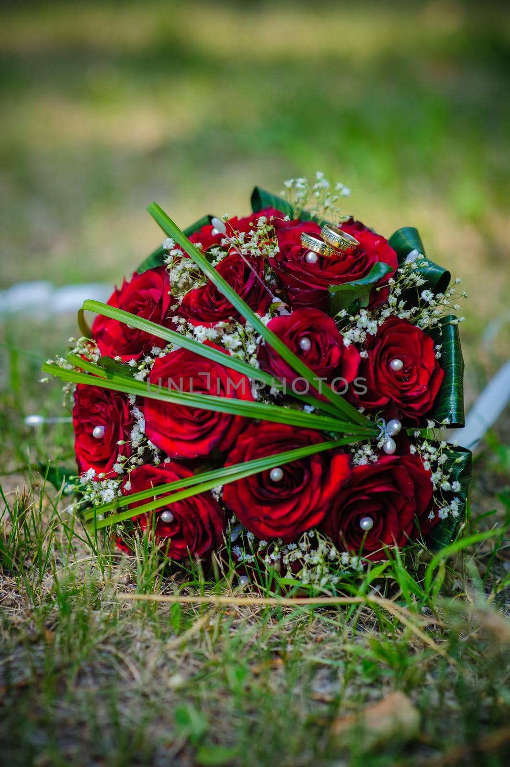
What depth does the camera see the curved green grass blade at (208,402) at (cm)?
44.4 cm

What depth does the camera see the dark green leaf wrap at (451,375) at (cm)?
48.2 cm

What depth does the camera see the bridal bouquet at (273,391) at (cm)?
46.0 cm

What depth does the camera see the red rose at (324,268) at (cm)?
47.9 cm

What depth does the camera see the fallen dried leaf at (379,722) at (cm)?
38.6 cm

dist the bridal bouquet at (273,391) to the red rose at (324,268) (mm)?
78 mm

